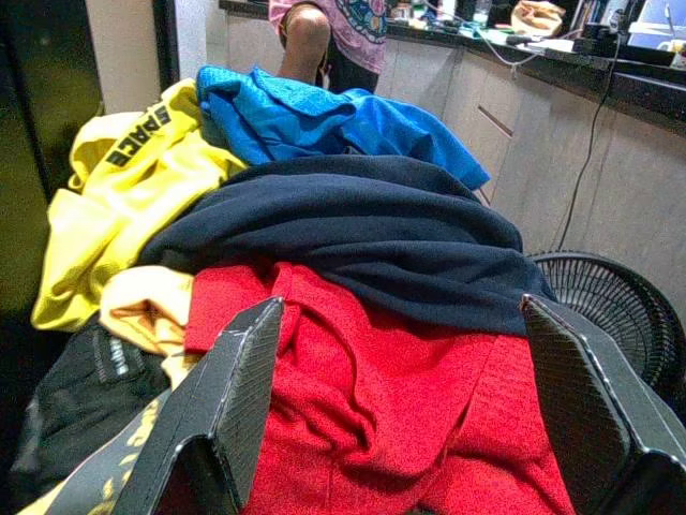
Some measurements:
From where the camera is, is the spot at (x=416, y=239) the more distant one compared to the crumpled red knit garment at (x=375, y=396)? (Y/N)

Y

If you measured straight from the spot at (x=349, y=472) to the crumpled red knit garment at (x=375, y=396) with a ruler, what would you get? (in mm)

41 mm

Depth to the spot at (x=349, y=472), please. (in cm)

20.1 cm

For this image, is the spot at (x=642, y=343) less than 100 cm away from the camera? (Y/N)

Y

